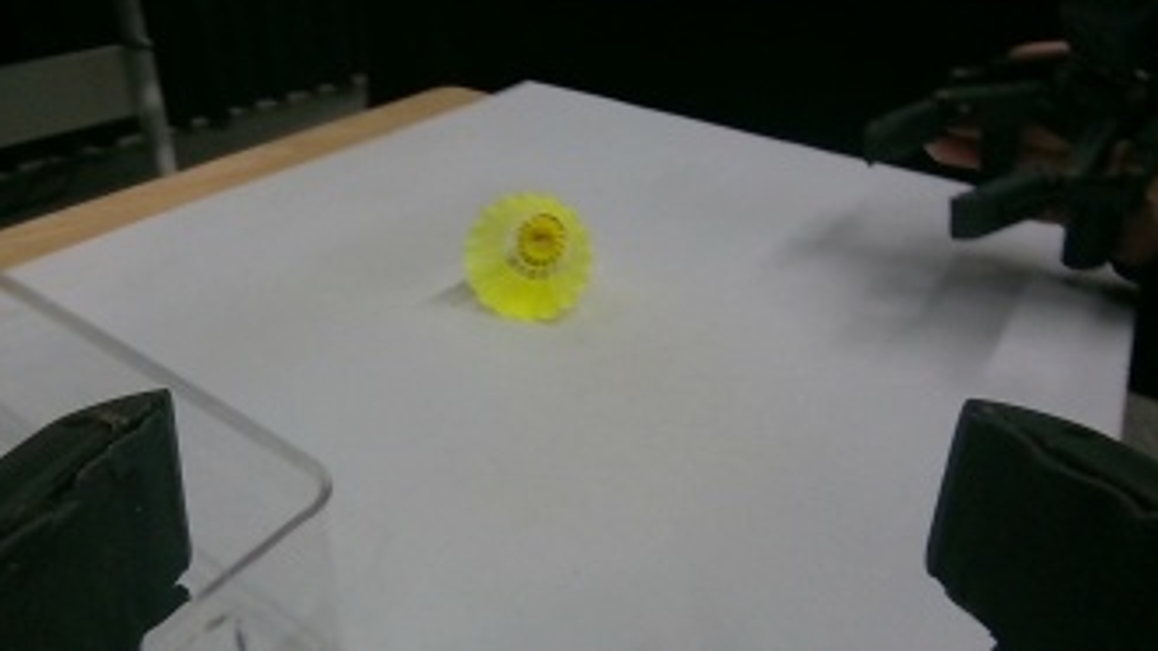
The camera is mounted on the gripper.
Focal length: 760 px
Any idea how wide the yellow plastic shuttlecock is, in cm? No need to be exact. Answer in a sentence.
The true width of the yellow plastic shuttlecock is 6 cm.
Along the viewing direction, how far away is the yellow plastic shuttlecock, in cm? No need to be exact. Answer in a sentence.
Along the camera's viewing axis, the yellow plastic shuttlecock is 38 cm out.
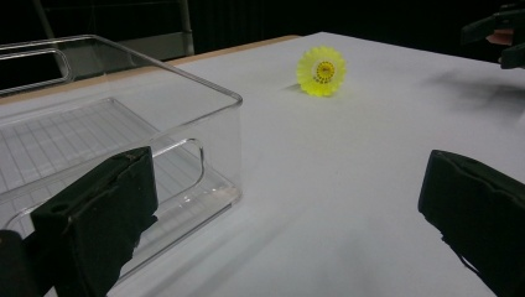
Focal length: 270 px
Along the viewing direction, how far away is the yellow plastic shuttlecock, in cm? No need to be exact. Answer in a sentence.
Along the camera's viewing axis, the yellow plastic shuttlecock is 36 cm out.
